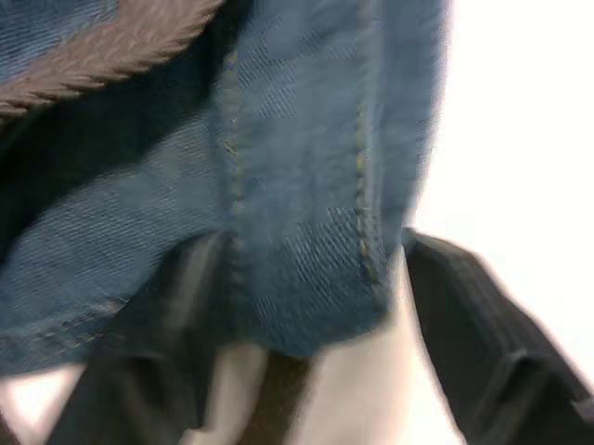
Prompt: depth check: the spot at (170, 295) beyond the spot at (262, 95)?
Response: No

Prompt: Measure the straight-line distance from the spot at (319, 229) to the spot at (262, 95). Answer in a sentence.
Response: From the spot at (319, 229) to the spot at (262, 95) it is 0.044 metres.

Prompt: Distance of the spot at (175, 301) from the lens? Answer in a sentence.
Response: The depth of the spot at (175, 301) is 0.065 metres.

Prompt: Measure the straight-line distance from the spot at (332, 215) to the spot at (170, 295). Answer in a sentence.
Response: The distance separating the spot at (332, 215) and the spot at (170, 295) is roughly 0.041 metres.

Prompt: i need the depth for the spot at (192, 400)
Answer in a sentence.
Response: The spot at (192, 400) sits 0.066 metres from the camera.

